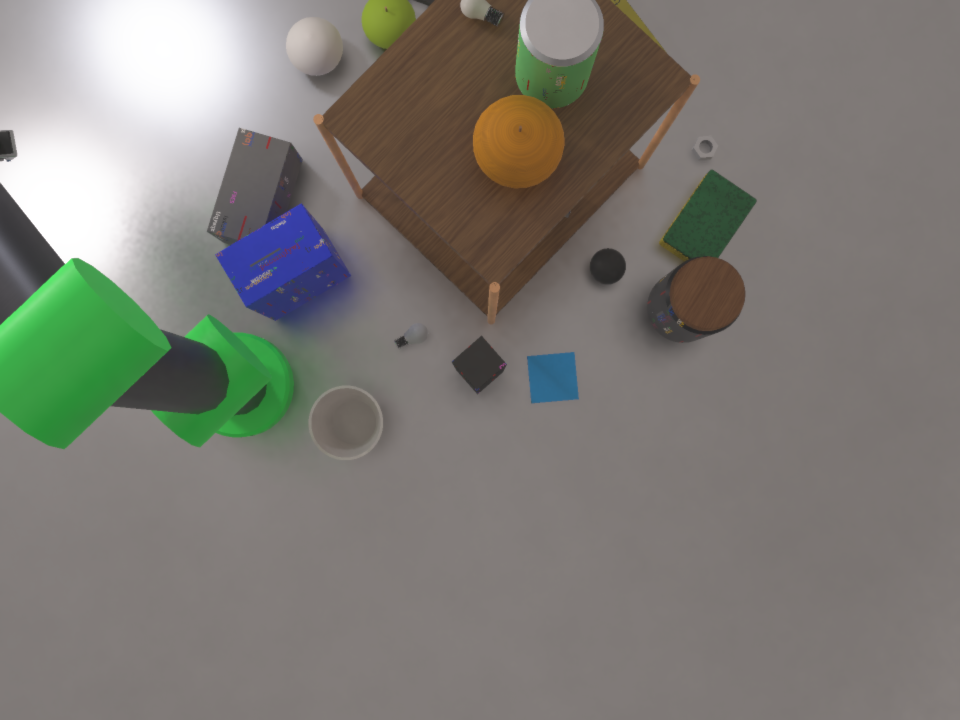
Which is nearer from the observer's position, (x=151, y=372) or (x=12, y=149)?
(x=151, y=372)

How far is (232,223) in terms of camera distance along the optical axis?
3.890 feet

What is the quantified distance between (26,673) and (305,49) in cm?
80.1

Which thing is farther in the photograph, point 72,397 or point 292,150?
point 292,150

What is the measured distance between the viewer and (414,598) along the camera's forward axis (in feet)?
4.074

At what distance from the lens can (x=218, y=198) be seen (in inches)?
46.74

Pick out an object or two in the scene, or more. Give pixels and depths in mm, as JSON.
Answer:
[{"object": "box", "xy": [254, 185], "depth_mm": 1188}, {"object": "ball", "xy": [607, 266], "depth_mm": 1220}]

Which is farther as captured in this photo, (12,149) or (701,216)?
(701,216)

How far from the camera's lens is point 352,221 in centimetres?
126.6

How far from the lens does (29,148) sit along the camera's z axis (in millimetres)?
1271

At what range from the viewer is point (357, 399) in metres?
1.242

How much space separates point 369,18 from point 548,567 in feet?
2.223

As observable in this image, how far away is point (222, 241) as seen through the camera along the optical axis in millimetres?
1249

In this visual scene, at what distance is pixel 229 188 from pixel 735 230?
58.6cm

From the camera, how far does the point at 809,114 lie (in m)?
1.272

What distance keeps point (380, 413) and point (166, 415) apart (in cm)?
24.2

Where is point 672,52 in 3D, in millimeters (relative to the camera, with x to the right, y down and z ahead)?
(234, -374, 1276)

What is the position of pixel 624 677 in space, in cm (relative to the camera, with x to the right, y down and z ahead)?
(17.0, 37.4, 123.6)
